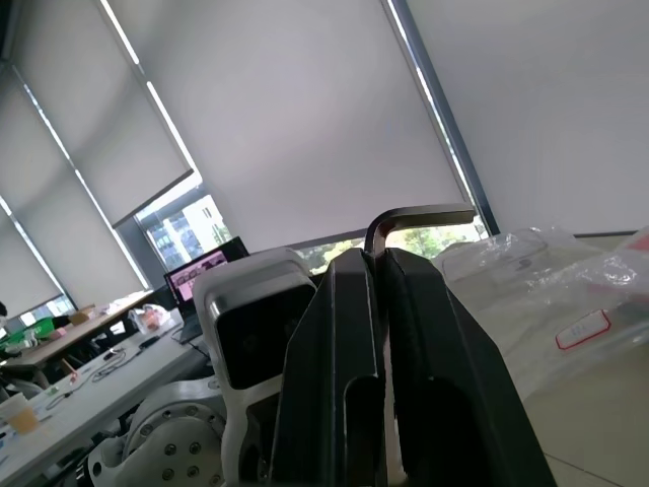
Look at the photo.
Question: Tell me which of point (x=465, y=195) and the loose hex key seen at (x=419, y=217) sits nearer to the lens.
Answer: the loose hex key seen at (x=419, y=217)

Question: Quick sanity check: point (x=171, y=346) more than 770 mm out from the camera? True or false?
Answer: true

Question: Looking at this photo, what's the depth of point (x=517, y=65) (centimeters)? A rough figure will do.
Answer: roughly 74 cm

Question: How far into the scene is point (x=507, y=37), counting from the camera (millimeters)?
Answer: roughly 727 mm

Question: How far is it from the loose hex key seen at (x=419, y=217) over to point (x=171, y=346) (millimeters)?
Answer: roughly 1314 mm

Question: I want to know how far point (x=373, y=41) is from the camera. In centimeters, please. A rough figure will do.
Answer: roughly 98 cm

